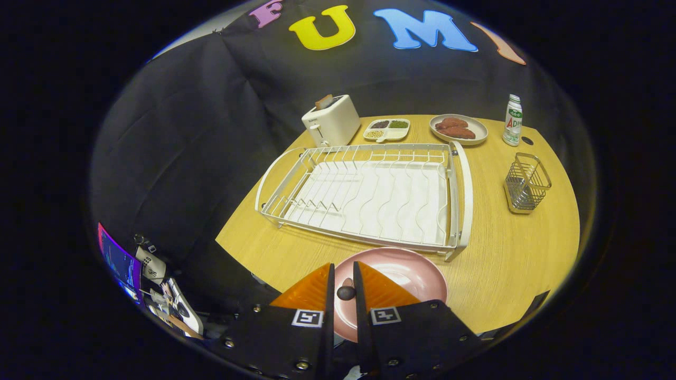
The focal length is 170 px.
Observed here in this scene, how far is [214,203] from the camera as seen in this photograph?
28.92 inches

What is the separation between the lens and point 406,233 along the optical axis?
287 mm

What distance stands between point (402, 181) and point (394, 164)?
0.067 meters

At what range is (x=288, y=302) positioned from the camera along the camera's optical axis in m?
0.080

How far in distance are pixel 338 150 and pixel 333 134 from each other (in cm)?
11.6

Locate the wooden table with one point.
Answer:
(507,253)

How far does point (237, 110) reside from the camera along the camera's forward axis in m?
0.709

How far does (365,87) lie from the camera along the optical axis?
603mm

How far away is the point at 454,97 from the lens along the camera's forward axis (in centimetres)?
47.7

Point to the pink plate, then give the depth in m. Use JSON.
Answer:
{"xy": [409, 277], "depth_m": 0.232}

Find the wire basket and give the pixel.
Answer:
(526, 183)

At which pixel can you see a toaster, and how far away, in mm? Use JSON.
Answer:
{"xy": [331, 121], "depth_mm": 488}

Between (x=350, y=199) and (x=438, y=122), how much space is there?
0.458 meters

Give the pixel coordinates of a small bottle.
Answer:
(512, 120)

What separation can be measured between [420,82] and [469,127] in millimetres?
289

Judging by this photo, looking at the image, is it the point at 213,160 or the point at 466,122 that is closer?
the point at 466,122

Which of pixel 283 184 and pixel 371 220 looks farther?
pixel 283 184

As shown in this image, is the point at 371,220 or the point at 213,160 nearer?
the point at 371,220

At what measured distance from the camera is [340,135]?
0.537 meters

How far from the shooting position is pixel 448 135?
43.1cm

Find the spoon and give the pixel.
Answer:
(346, 292)

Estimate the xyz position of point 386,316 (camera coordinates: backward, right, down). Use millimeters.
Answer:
(-62, 21, 66)

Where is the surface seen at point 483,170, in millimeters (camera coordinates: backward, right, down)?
(-316, 341, -75)
